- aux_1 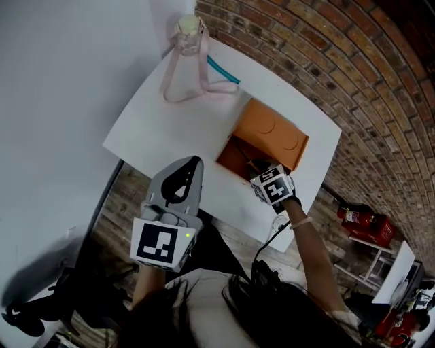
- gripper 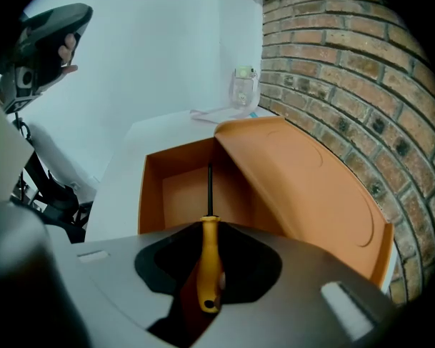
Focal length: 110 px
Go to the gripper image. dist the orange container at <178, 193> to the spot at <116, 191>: 12.9cm.
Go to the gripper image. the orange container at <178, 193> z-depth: 15.7cm.
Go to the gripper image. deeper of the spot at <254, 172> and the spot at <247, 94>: The spot at <247, 94>.
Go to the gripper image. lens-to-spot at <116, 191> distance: 15.3cm.
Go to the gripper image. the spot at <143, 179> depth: 10.3cm.
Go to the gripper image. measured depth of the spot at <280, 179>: 9.7cm.
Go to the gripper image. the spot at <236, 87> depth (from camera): 35.8cm.
